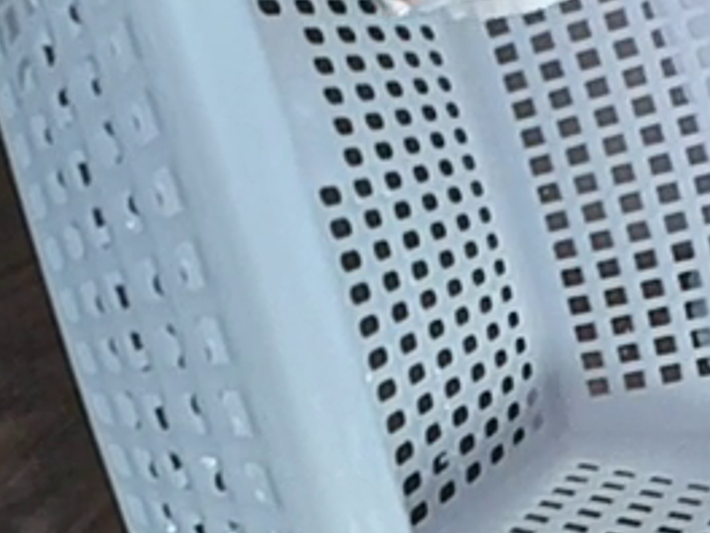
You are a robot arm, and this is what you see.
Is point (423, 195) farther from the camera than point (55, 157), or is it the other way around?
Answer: I'd go with point (423, 195).
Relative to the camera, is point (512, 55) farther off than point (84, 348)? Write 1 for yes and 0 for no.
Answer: 1
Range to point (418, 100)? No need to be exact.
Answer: It's 30 cm away.
